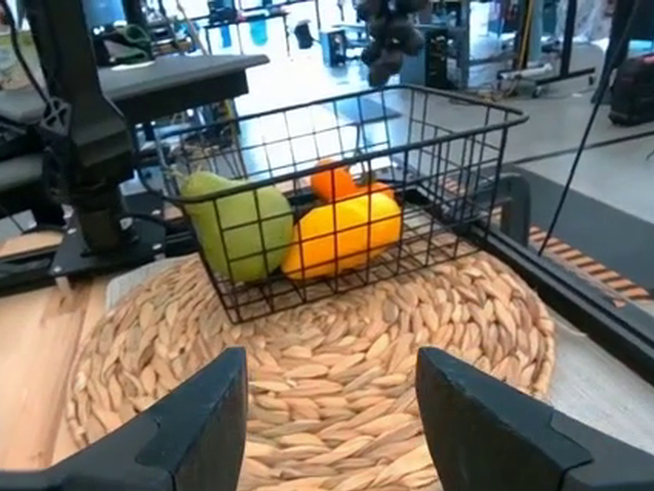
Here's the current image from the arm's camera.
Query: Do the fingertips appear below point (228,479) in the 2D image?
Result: No.
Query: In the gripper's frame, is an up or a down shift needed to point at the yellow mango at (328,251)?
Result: Down.
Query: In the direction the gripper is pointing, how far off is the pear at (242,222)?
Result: 0.259 meters.
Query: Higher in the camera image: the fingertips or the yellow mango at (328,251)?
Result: The yellow mango at (328,251).
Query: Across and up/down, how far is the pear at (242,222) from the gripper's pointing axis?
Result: Left by 0.047 meters, down by 0.033 meters.
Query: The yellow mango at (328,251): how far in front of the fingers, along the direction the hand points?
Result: 0.288 meters.
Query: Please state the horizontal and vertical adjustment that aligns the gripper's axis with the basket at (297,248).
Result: Left by 0.007 meters, down by 0.060 meters.
